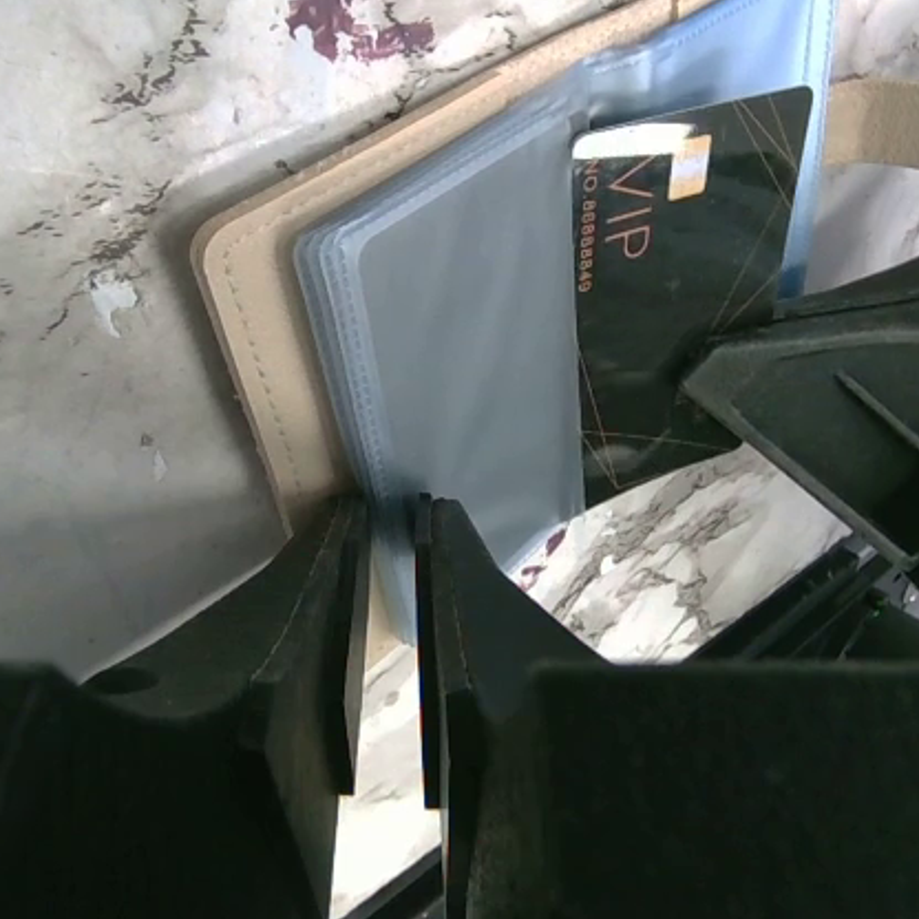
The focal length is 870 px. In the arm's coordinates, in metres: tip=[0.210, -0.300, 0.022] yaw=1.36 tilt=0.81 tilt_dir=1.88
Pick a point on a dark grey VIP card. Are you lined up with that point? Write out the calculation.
Dark grey VIP card: at (690, 244)
Going straight down, the gripper lands at: (392, 518)
Offset right in the picture ≈ 0.069 m
Offset up in the picture ≈ 0.036 m
Picture right, in the arm's axes = (cos(yaw), sin(yaw)) = (cos(1.36), sin(1.36)) = (0.209, 0.978)
Picture up, in the arm's axes = (-sin(yaw), cos(yaw)) = (-0.978, 0.209)
Move = offset right × picture right + offset up × picture up = 0.069 × (0.209, 0.978) + 0.036 × (-0.978, 0.209) = (-0.021, 0.075) m
New position = tip + move = (0.210, -0.300) + (-0.021, 0.075) = (0.189, -0.225) m
Length of the move = √((-0.021)² + 0.075²) = 0.078 m
Lined up (within 0.02 m)? 0.078 ≥ 0.02, so no
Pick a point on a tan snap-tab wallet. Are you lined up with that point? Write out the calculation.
Tan snap-tab wallet: at (250, 332)
Going straight down, the gripper lands at: (392, 518)
Offset right in the picture ≈ -0.020 m
Offset up in the picture ≈ 0.039 m
Picture right, in the arm's axes = (cos(yaw), sin(yaw)) = (cos(1.36), sin(1.36)) = (0.209, 0.978)
Picture up, in the arm's axes = (-sin(yaw), cos(yaw)) = (-0.978, 0.209)
Move = offset right × picture right + offset up × picture up = -0.020 × (0.209, 0.978) + 0.039 × (-0.978, 0.209) = (-0.042, -0.011) m
New position = tip + move = (0.210, -0.300) + (-0.042, -0.011) = (0.168, -0.311) m
Length of the move = √((-0.042)² + (-0.011)²) = 0.043 m
Lined up (within 0.02 m)? 0.043 ≥ 0.02, so no
